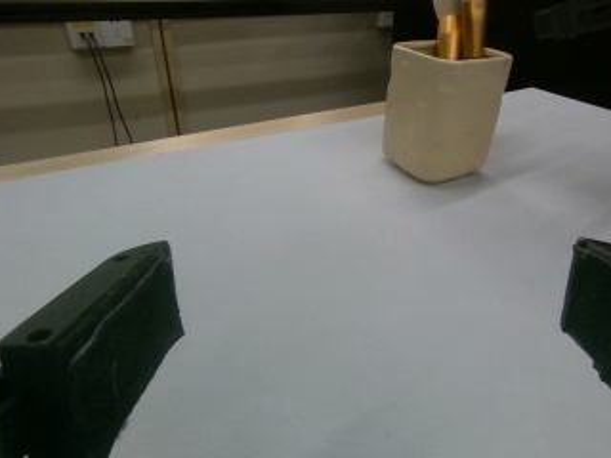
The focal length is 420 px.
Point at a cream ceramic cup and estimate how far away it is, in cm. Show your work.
Pixel: (445, 92)
Edge pixels: (433, 182), (451, 62)
Size in pixels = √((451 − 433)² + (182 − 62)²) = 121 px
Actual size ≈ 10.2 cm
Distance from the camera = focal length × actual size / size in pixels = 420 × 10.2 / 121 = 35.4 cm
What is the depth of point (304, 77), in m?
1.704
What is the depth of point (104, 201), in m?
0.333
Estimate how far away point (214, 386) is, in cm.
19.8
